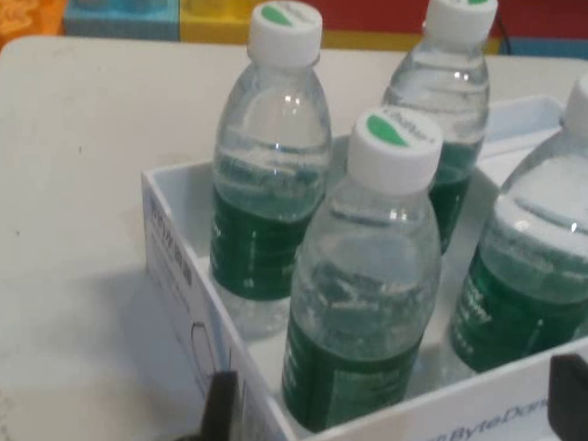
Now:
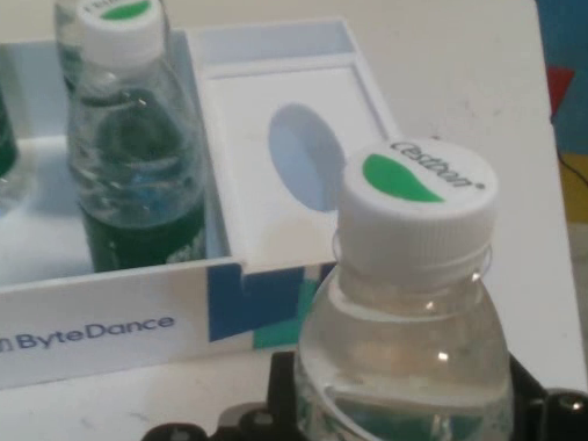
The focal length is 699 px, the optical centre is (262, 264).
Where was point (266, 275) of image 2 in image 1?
out of view
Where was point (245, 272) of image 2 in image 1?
out of view
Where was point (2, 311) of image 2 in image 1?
[463, 405]
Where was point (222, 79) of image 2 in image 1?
[487, 160]
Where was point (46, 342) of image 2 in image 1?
[470, 434]
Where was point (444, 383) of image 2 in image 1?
out of view
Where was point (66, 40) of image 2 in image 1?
hidden
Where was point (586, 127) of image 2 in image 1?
hidden
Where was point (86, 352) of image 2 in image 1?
[490, 438]
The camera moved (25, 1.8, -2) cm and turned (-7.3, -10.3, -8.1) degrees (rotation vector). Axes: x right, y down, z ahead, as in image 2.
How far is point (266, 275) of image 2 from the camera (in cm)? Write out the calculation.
Same point in image 1: out of view, so can't triangulate
Depth by eye ≈ 33.3 cm
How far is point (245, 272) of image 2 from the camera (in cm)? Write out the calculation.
Same point in image 1: out of view, so can't triangulate
Depth by eye ≈ 32.8 cm
